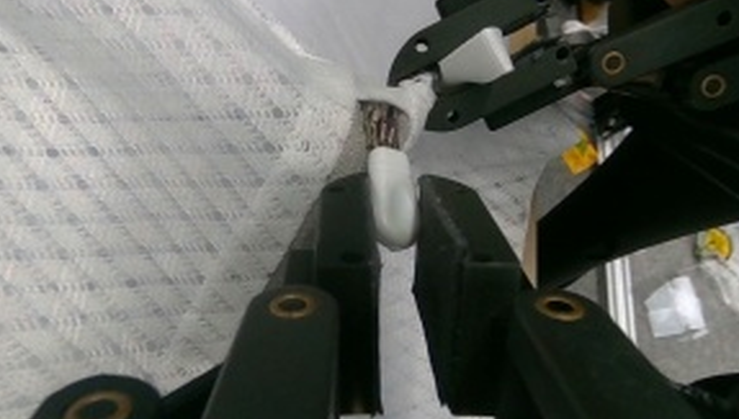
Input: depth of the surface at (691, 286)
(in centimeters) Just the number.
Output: 127.2
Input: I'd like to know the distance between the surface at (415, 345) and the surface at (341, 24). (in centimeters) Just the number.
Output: 11.2
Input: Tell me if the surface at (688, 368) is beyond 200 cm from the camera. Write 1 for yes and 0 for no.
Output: 0
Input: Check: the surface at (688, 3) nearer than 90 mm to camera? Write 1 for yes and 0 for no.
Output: 0
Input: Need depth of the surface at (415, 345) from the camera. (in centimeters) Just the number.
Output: 14.9
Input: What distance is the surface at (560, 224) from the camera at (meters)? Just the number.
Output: 0.369
